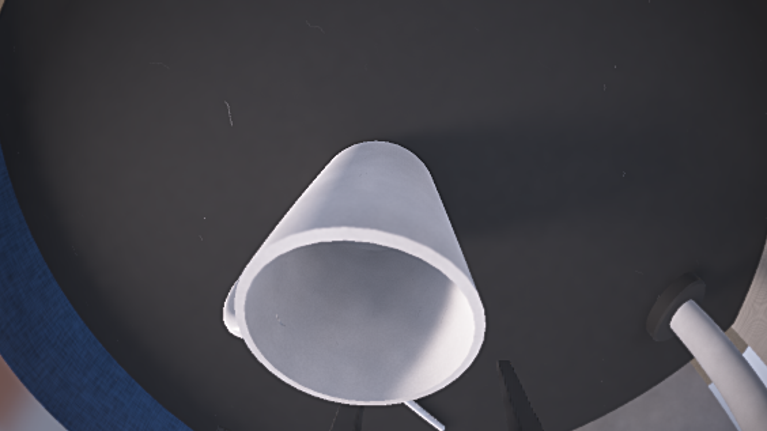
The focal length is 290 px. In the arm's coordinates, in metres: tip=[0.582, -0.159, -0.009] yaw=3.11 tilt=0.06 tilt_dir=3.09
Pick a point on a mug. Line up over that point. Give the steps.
Mug: at (362, 291)
Going straight down, the gripper lands at: (421, 276)
Error right in the image ≈ -0.034 m
Error up in the image ≈ 0.024 m (measured parallel to the ground, though from here the point appears below the landing spot)
Image right, in the arm's axes = (cos(yaw), sin(yaw)) = (cos(3.11), sin(3.11)) = (-1.000, 0.032)
Image up, in the arm's axes = (-sin(yaw), cos(yaw)) = (-0.032, -1.000)
Move = error right · image right + error up · image up = -0.034 · (-1.000, 0.032) + 0.024 · (-0.032, -1.000) = (0.033, -0.025) m
Goal = tip + move = (0.582, -0.159) + (0.033, -0.025) = (0.615, -0.184) m
Distance to move = √(0.033² + (-0.025)²) = 0.041 m
Lined up before moving (within 0.02 m)? 0.041 ≥ 0.02, so no
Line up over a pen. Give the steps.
Pen: at (424, 414)
Going straight down, the gripper lands at: (421, 276)
Error right in the image ≈ 0.008 m
Error up in the image ≈ -0.183 m
Image right, in the arm's axes = (cos(yaw), sin(yaw)) = (cos(3.11), sin(3.11)) = (-1.000, 0.032)
Image up, in the arm's axes = (-sin(yaw), cos(yaw)) = (-0.032, -1.000)
Move = error right · image right + error up · image up = 0.008 · (-1.000, 0.032) + (-0.183) · (-0.032, -1.000) = (-0.002, 0.183) m
Goal = tip + move = (0.582, -0.159) + (-0.002, 0.183) = (0.580, 0.024) m
Distance to move = √((-0.002)² + 0.183²) = 0.183 m
Lined up before moving (within 0.02 m)? 0.183 ≥ 0.02, so no
